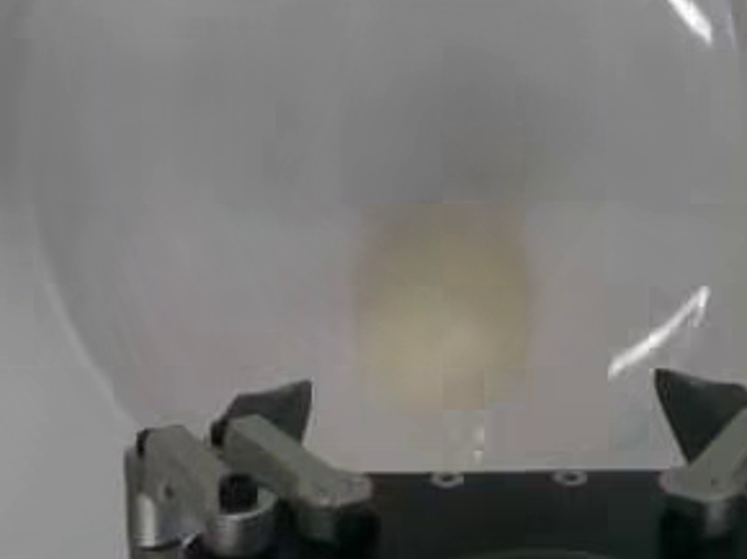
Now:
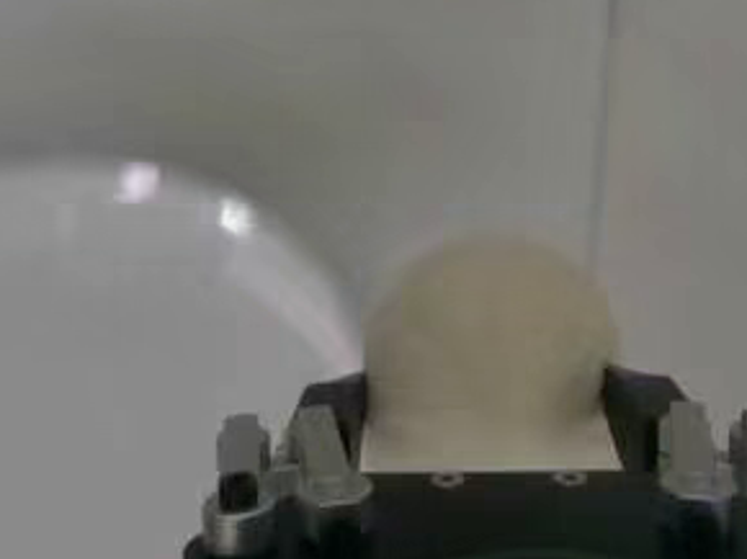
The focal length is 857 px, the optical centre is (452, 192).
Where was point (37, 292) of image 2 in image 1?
out of view
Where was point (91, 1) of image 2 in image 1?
out of view
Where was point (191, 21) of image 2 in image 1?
out of view
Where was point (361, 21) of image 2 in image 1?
out of view
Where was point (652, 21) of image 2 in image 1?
out of view
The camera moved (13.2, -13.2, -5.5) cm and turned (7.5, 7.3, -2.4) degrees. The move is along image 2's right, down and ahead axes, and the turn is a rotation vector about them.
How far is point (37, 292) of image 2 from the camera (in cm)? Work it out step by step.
Match in image 1: out of view, so can't triangulate
Depth by eye ≈ 41.5 cm
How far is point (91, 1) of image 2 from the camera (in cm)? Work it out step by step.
Match in image 1: out of view, so can't triangulate
Depth by eye ≈ 44.4 cm
